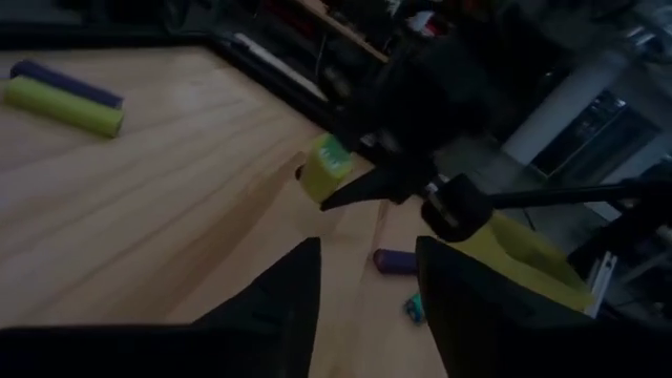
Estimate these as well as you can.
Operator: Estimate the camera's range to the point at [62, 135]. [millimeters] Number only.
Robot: 267
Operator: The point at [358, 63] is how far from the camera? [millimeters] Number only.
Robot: 272
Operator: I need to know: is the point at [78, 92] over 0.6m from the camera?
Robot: Nope
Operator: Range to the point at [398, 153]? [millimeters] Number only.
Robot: 268
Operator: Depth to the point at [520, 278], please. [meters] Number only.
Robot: 0.430
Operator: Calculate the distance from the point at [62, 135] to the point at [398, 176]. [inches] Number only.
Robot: 10.5
